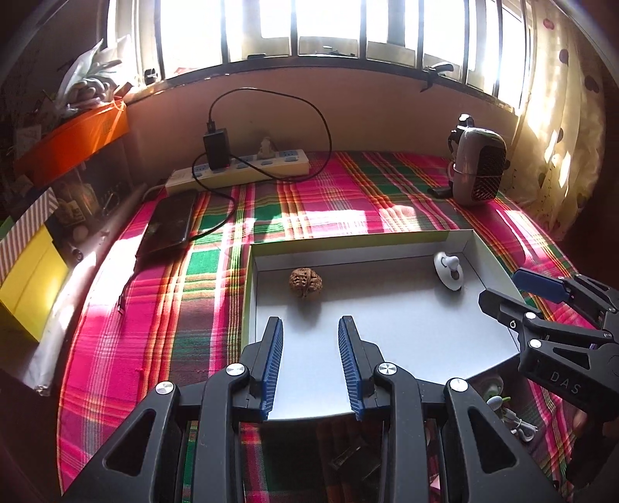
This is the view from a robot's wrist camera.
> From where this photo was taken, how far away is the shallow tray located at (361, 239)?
Around 0.217m.
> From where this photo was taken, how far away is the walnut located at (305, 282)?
Around 0.191m.
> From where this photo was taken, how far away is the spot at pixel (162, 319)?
Around 0.192m.
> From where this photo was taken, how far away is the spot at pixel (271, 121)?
Around 0.425m.
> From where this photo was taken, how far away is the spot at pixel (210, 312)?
Around 0.200m.
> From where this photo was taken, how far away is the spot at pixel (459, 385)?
Around 0.062m.
